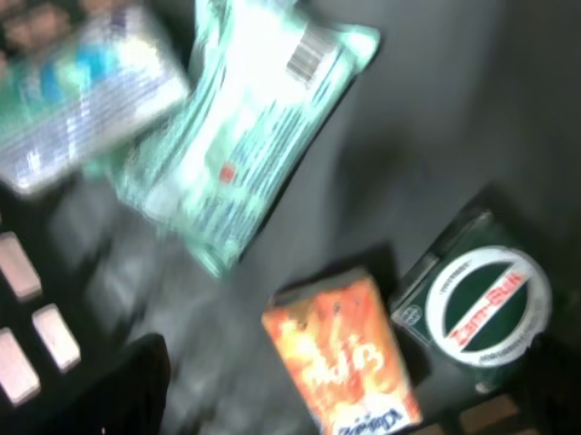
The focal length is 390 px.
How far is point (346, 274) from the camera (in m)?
0.188
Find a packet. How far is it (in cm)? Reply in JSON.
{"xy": [76, 97], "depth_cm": 14.2}
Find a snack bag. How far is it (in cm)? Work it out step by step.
Position in the image: (329, 331)
Edges: (293, 378), (395, 342)
Size in pixels = sqrt((395 - 293)^2 + (378 - 342)^2) = 108 px
Real size ≈ 4.7 cm
Depth = focal length * real size / size in pixels = 390 * 4.7 / 108 = 17.0 cm
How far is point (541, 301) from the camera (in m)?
0.178
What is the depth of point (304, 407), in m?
0.203
